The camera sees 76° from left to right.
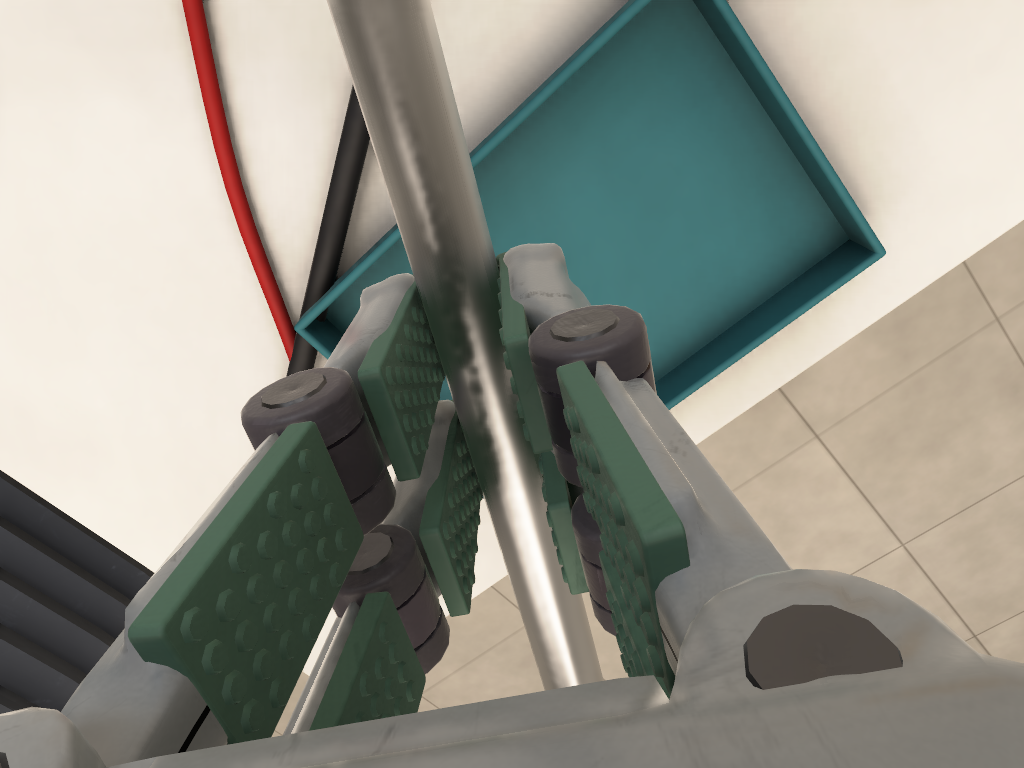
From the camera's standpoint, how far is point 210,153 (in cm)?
28.9

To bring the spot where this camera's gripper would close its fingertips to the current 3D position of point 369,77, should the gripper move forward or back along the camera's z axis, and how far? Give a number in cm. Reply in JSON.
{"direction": "back", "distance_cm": 2.6}

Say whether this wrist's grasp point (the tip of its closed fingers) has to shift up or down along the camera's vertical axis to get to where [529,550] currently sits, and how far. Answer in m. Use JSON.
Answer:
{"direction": "down", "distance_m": 0.032}

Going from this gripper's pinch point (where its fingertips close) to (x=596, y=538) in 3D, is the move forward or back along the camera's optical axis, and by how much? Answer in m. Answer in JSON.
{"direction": "back", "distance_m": 0.034}

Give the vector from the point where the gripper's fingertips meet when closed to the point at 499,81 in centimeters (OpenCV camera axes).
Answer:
(-0.1, -13.3, 14.9)

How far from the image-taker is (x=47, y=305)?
1.049ft

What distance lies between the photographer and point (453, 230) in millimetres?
113

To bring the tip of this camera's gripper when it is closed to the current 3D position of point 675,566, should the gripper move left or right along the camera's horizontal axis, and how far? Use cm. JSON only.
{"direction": "right", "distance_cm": 1.8}

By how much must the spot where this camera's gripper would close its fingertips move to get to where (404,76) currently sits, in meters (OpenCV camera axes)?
(-0.012, -0.053, -0.026)

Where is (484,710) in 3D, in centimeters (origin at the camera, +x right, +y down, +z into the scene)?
(-0.2, 2.2, 4.4)

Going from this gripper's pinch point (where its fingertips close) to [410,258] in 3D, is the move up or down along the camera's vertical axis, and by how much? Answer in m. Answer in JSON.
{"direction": "up", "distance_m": 0.027}

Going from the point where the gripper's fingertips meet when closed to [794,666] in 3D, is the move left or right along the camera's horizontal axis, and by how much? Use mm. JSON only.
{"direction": "right", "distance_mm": 20}

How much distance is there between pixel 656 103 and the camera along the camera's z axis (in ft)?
0.92

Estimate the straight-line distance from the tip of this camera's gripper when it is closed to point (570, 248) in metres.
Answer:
0.19

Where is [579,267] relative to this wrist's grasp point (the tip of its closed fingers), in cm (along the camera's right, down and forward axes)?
(3.7, -6.0, 18.2)

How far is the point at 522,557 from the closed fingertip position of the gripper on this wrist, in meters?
0.04

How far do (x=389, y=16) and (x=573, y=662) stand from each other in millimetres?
142

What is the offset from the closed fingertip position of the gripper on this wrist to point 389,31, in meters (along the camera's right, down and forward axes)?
(-0.014, -0.058, -0.029)
